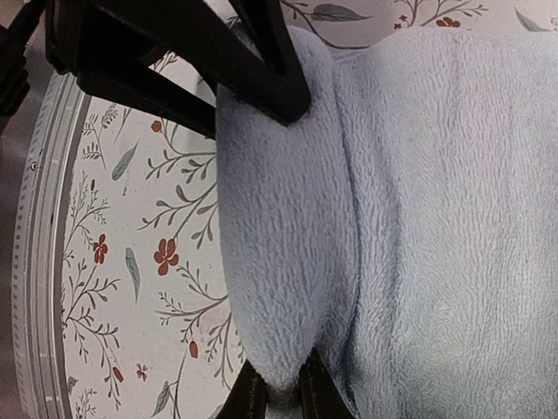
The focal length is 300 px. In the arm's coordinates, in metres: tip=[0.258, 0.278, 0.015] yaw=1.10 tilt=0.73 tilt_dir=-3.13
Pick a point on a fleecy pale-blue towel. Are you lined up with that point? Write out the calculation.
Fleecy pale-blue towel: at (388, 222)
Going straight down, the gripper lands at: (284, 359)
Offset right in the image ~ 0.036 m
Offset up in the image ~ 0.046 m
Image right, in the arm's axes = (cos(yaw), sin(yaw)) = (cos(1.10), sin(1.10)) = (0.454, 0.891)
Image up, in the arm's axes = (-sin(yaw), cos(yaw)) = (-0.891, 0.454)
Move = offset right * image right + offset up * image up = 0.036 * (0.454, 0.891) + 0.046 * (-0.891, 0.454) = (-0.025, 0.053) m
New position = tip + move = (0.258, 0.278) + (-0.025, 0.053) = (0.233, 0.331) m
Distance to move = sqrt((-0.025)**2 + 0.053**2) = 0.059 m
Lined up (within 0.02 m)? 0.059 >= 0.02, so no
